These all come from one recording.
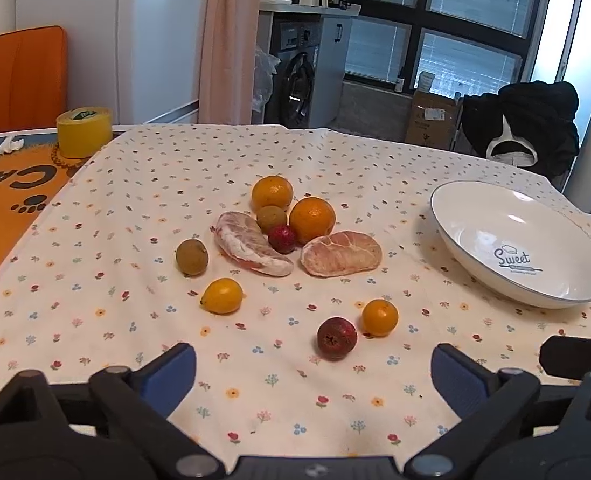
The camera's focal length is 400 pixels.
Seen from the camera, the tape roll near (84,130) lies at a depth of 17.9 inches.
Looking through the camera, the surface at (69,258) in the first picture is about 11.8 inches away.
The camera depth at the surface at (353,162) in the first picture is 20.3 inches.
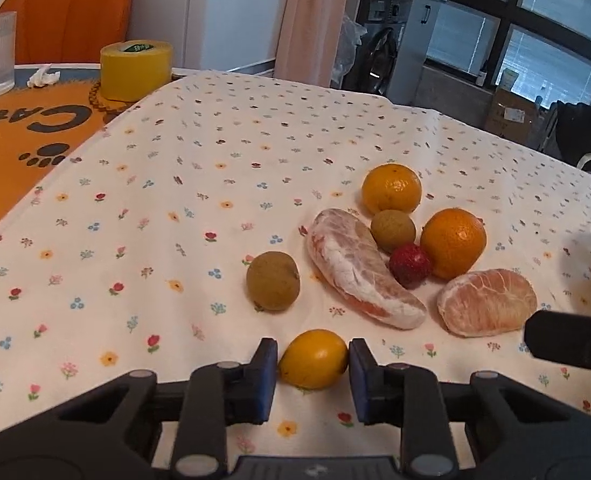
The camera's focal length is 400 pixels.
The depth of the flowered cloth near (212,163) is 11.2 inches.
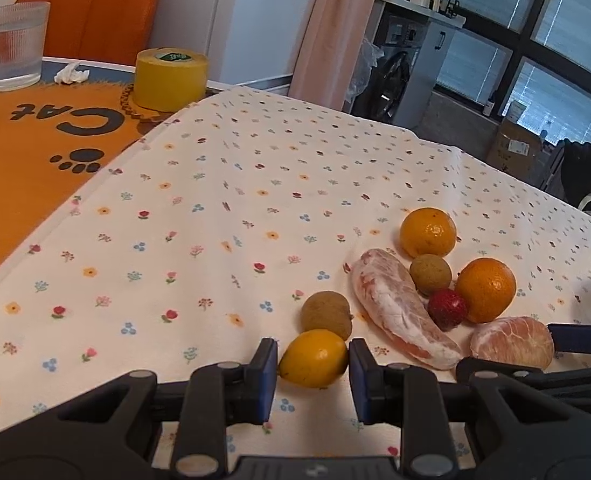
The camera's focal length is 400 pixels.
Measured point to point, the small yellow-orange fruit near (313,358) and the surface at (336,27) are 44.6 inches apart.
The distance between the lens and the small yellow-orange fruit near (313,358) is 5.7 inches.
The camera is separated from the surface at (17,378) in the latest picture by 5.3 inches.
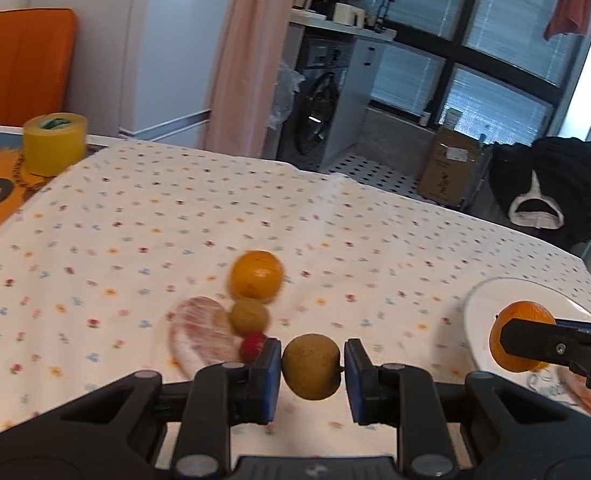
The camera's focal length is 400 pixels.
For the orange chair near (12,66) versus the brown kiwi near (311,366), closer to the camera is the brown kiwi.
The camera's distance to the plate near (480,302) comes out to 11.7 inches.
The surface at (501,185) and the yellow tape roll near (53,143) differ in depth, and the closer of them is the yellow tape roll near (53,143).
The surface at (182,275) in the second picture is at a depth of 7.2 inches.
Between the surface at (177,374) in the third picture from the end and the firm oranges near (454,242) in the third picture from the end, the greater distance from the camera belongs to the firm oranges near (454,242) in the third picture from the end.
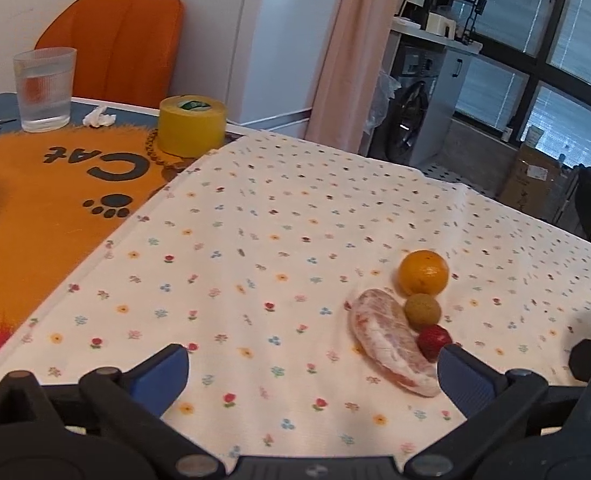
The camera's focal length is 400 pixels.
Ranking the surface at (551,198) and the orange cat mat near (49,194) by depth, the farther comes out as the surface at (551,198).
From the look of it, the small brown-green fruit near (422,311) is 10.2 inches from the camera.
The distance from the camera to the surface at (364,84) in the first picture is 109.7 inches.
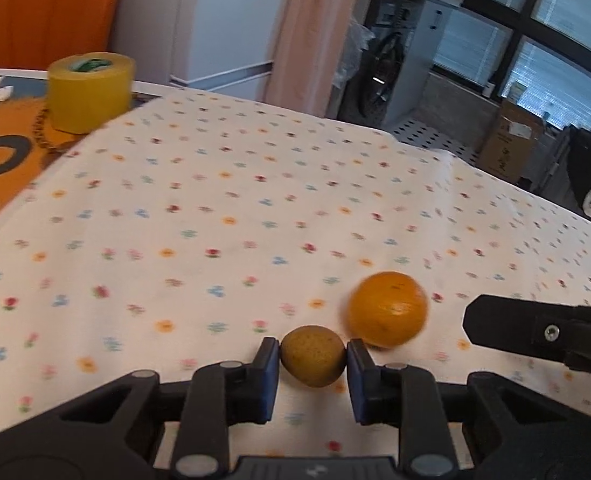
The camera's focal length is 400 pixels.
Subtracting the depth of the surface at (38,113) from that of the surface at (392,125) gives 80.1 inches.
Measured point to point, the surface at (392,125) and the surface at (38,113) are 89.5 inches apart.
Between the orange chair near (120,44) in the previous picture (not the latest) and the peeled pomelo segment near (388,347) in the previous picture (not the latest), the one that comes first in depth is the peeled pomelo segment.
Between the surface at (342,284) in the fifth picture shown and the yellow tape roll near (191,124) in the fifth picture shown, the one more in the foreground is the surface at (342,284) in the fifth picture shown.
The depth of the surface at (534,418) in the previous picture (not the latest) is 2.9 inches.
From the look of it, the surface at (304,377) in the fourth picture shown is 5.3 inches from the camera.
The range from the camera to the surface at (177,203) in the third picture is 9.5 inches.
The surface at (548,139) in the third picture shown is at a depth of 91.6 inches.
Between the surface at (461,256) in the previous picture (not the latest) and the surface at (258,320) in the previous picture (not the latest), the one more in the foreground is the surface at (258,320) in the previous picture (not the latest).
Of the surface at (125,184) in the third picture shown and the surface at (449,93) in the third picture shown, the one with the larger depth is the surface at (449,93) in the third picture shown.
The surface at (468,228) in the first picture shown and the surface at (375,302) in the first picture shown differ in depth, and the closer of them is the surface at (375,302) in the first picture shown.
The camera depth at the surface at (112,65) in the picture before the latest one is 35.2 inches.
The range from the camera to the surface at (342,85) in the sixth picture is 56.3 inches.
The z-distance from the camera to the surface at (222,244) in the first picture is 12.5 inches.
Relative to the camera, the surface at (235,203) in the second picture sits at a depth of 9.9 inches.
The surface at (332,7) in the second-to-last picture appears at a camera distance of 39.1 inches.
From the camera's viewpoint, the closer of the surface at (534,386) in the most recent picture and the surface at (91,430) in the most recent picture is the surface at (91,430) in the most recent picture.
